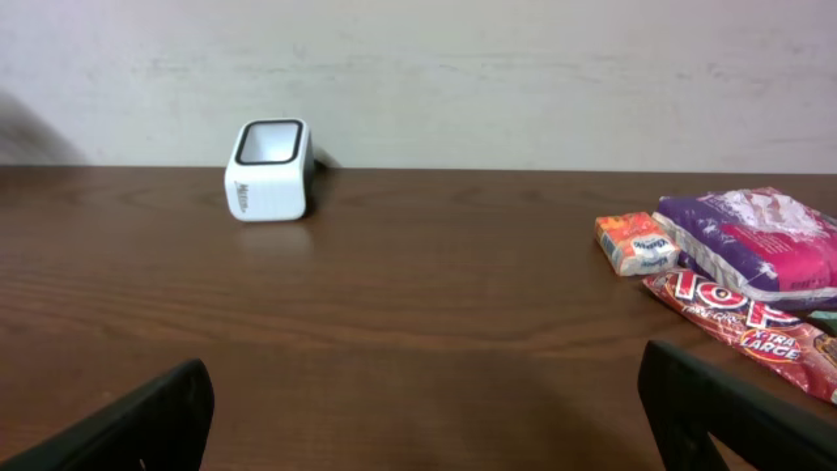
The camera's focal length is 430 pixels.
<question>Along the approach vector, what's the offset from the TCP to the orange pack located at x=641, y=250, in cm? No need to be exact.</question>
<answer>27 cm</answer>
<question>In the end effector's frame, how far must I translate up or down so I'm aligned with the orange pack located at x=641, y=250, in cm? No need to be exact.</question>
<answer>Down by 10 cm</answer>
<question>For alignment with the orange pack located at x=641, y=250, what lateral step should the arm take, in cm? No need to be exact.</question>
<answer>Right by 20 cm</answer>
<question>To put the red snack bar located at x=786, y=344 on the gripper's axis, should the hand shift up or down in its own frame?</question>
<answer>Down</answer>
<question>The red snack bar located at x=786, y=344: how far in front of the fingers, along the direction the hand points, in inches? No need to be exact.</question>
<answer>7 in</answer>
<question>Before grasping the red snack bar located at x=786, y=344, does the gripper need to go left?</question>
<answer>No</answer>
